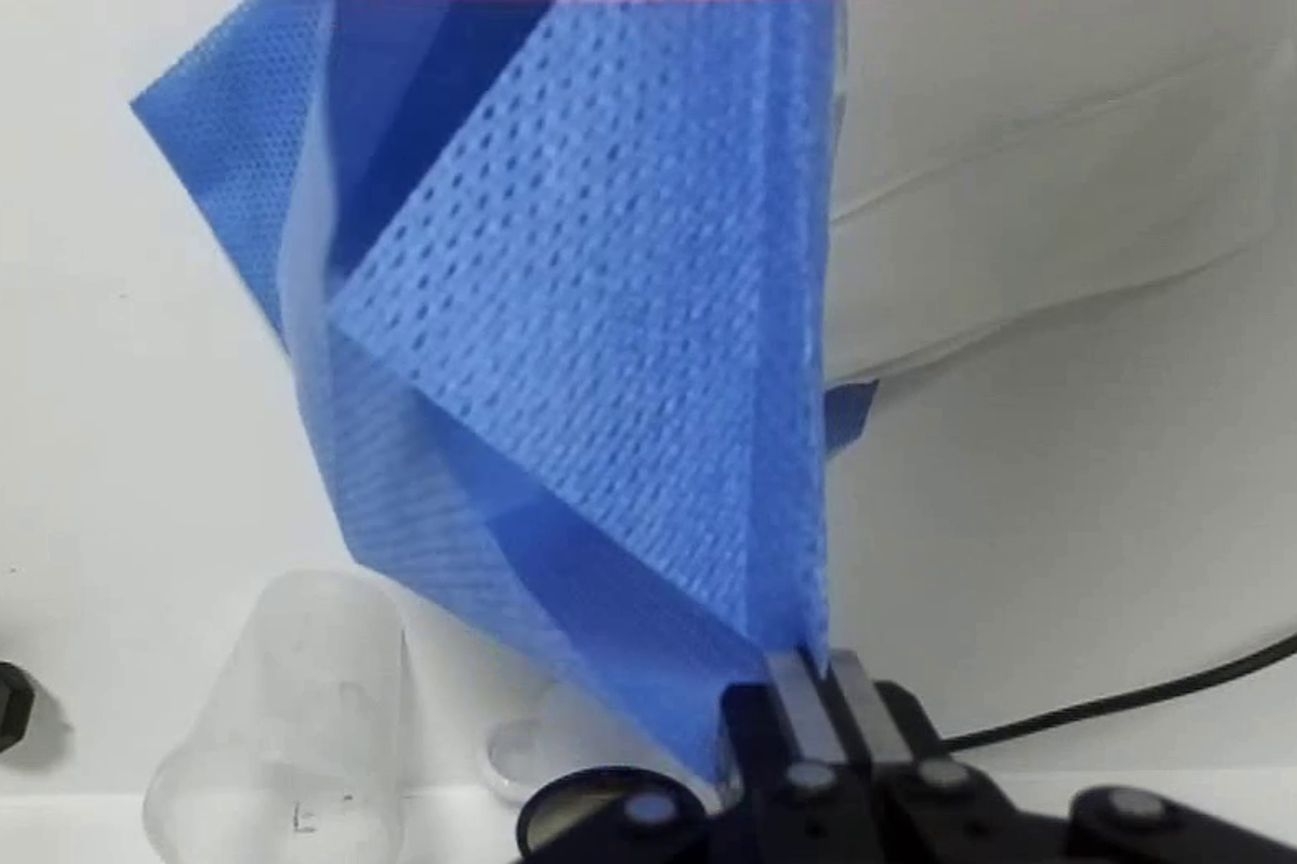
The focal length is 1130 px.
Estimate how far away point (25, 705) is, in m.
0.551
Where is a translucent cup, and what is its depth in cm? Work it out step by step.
Pixel: (274, 798)
Edges: (186, 740), (395, 740)
Size in pixels = 395 - 186 = 209 px
Actual size ≈ 8.6 cm
Distance = focal length × actual size / size in pixels = 1130 × 8.6 / 209 = 46.5 cm
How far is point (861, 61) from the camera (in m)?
0.393
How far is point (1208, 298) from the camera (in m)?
0.452
